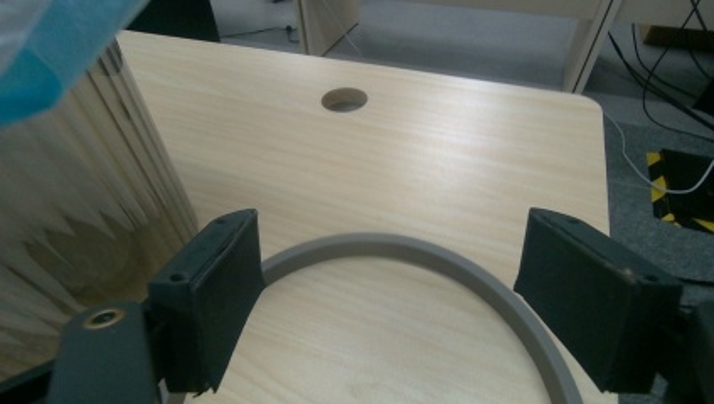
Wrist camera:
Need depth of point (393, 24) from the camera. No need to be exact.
About 2131mm

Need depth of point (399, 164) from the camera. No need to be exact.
About 318mm

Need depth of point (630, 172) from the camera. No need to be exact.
About 1203mm

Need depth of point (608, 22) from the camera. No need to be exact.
About 1248mm

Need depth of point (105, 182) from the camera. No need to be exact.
About 203mm

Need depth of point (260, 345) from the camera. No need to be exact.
About 215mm

